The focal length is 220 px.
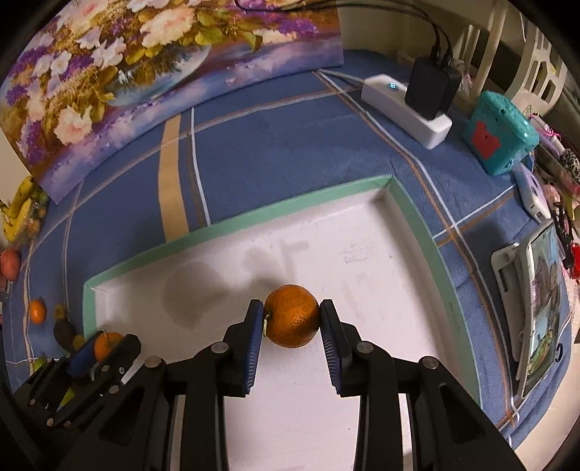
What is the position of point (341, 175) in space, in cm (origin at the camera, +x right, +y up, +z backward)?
(4.6, 6.4, -18.3)

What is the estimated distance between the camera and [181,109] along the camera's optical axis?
0.25m

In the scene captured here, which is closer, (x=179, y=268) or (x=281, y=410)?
(x=281, y=410)

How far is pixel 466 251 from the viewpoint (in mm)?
149

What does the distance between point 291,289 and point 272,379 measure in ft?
0.23

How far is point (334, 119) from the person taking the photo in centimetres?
21.3

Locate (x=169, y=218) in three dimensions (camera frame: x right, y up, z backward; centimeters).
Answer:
(-11.1, 2.8, -18.4)

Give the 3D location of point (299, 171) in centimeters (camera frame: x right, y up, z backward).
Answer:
(1.0, 6.8, -18.7)

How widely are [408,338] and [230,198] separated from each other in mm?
180

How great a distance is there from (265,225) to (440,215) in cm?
15.2

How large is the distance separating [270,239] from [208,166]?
104 millimetres

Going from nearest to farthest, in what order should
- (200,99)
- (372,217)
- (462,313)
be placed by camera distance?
1. (462,313)
2. (372,217)
3. (200,99)

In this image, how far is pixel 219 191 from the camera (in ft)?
0.61

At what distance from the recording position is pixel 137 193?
0.664 ft

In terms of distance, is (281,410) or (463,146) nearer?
(281,410)

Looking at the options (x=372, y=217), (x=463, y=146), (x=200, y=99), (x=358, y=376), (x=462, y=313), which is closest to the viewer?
(x=358, y=376)

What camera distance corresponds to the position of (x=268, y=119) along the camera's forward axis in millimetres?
220

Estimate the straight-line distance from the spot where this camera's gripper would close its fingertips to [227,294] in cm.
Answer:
5.5

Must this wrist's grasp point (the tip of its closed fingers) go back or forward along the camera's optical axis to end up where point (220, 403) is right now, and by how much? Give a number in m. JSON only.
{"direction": "back", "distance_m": 0.076}

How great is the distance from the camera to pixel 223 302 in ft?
0.51

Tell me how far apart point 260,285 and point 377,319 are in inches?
3.42

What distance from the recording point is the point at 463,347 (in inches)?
4.17

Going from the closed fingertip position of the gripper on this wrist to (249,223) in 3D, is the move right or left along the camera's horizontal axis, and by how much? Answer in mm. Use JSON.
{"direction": "left", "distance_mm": 29}

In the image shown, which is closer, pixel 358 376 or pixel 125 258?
pixel 358 376

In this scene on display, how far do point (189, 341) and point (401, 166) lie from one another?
0.24m

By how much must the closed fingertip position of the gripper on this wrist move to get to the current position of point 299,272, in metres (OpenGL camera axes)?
(0.007, 0.020, -0.029)

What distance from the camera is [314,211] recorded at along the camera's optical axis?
16.4cm
